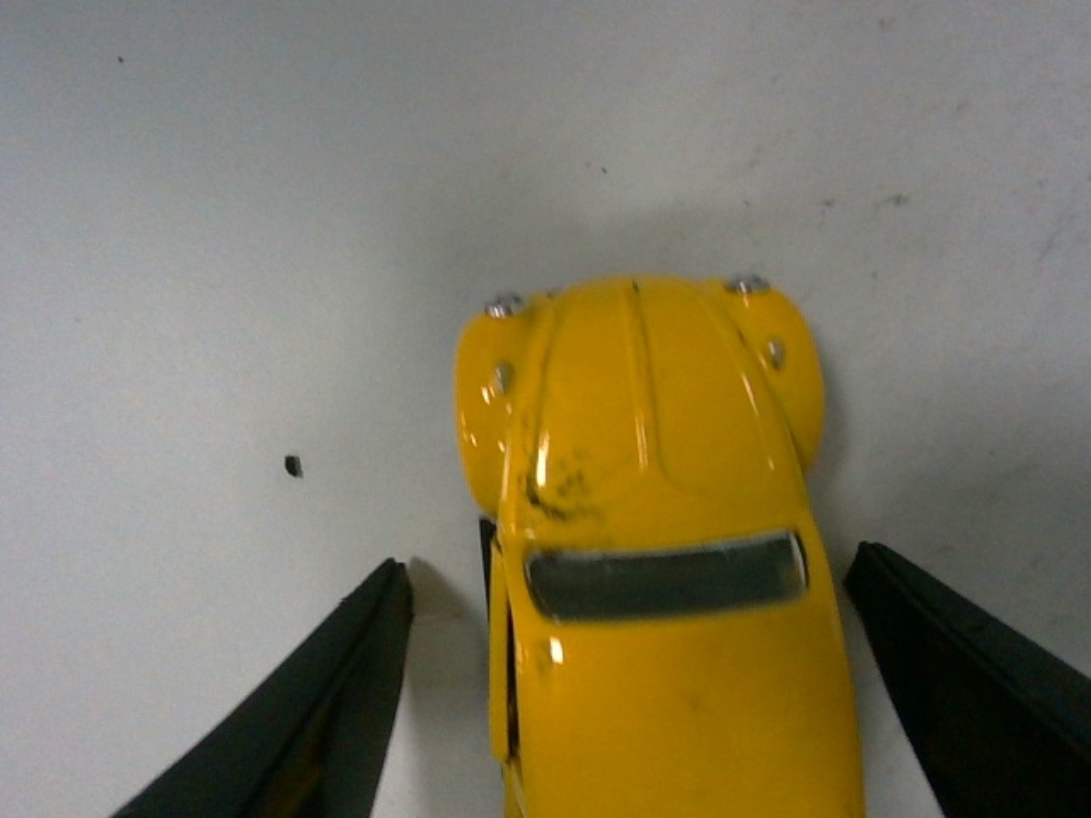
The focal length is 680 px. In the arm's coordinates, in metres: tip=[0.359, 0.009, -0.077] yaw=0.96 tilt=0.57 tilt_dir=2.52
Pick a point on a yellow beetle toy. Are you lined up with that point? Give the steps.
Yellow beetle toy: pixel (658, 546)
Spot straight below the gripper: (599, 569)
Gap right in the picture: about 0.005 m
Gap up in the picture: about 0.007 m
Picture right, in the arm's axes = (cos(yaw), sin(yaw)) = (cos(0.96), sin(0.96)) = (0.574, 0.819)
Picture up, in the arm's axes = (-sin(yaw), cos(yaw)) = (-0.819, 0.574)
Move = gap right * picture right + gap up * picture up = 0.005 * (0.574, 0.819) + 0.007 * (-0.819, 0.574) = (-0.003, 0.008) m
New position = tip + move = (0.359, 0.009) + (-0.003, 0.008) = (0.356, 0.017) m
Length of the move = sqrt((-0.003)^2 + 0.008^2) = 0.009 m
Lined up (within 0.02 m)? 0.009 < 0.02, so yes
